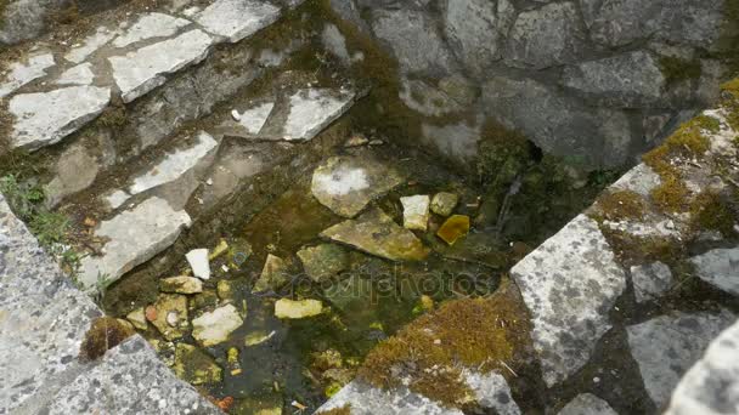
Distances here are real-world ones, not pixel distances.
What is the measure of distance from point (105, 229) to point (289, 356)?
98 centimetres

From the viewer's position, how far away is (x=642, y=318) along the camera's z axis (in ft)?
5.64

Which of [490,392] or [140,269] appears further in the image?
[140,269]

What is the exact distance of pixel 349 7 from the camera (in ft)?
11.6

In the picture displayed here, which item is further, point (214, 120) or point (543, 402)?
point (214, 120)

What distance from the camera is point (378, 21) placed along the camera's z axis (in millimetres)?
3432

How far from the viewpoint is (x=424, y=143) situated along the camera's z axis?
3.66 metres

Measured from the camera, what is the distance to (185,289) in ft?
10.2

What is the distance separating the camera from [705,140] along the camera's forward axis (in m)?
2.04

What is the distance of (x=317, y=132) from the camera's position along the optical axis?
3580 mm

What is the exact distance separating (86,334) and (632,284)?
1.46m

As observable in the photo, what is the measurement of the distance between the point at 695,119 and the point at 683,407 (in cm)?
158

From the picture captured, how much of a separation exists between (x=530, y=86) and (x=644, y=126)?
0.52 meters

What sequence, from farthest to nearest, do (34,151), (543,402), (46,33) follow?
(46,33) > (34,151) > (543,402)

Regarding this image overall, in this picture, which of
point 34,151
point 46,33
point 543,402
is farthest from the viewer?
point 46,33

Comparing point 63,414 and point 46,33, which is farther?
point 46,33

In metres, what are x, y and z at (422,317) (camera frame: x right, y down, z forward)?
(0.13, 0.28, 1.76)

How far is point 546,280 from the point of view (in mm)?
1791

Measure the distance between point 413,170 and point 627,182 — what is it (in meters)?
1.74

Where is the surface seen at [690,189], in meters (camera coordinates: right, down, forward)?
(0.90, -0.05, 1.94)

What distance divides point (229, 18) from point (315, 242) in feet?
4.07

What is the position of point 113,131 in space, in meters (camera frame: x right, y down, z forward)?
(-1.16, -0.34, 3.14)

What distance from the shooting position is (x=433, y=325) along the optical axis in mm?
1729
